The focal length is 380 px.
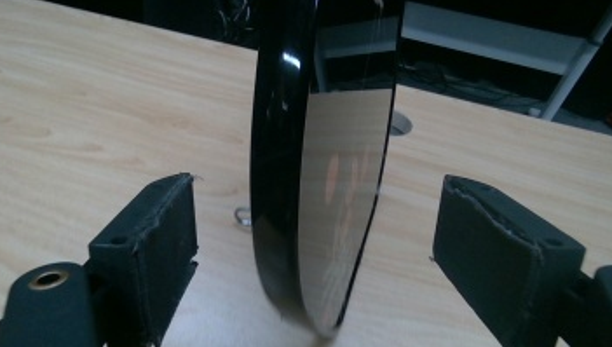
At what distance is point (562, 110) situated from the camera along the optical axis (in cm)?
178.7

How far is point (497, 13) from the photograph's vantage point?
5.243 ft

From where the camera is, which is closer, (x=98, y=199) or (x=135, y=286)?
(x=135, y=286)

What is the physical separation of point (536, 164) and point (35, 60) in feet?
1.646

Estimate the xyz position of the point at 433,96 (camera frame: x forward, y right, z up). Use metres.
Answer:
(0.424, 0.138, 0.083)

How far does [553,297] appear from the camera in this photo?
0.070 meters

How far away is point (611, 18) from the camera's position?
1.391 m

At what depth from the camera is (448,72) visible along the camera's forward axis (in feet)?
6.415

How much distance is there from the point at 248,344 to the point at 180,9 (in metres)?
1.440

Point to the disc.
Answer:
(321, 171)

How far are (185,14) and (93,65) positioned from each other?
44.92 inches

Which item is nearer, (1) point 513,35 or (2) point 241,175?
(2) point 241,175

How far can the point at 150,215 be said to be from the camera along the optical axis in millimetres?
76

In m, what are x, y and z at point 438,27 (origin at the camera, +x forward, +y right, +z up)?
(1.640, 0.553, 0.614)

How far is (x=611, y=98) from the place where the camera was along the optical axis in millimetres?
1707

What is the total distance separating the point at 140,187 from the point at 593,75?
78.34 inches

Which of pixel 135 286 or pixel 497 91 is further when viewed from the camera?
pixel 497 91

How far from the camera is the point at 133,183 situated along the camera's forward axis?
266 mm
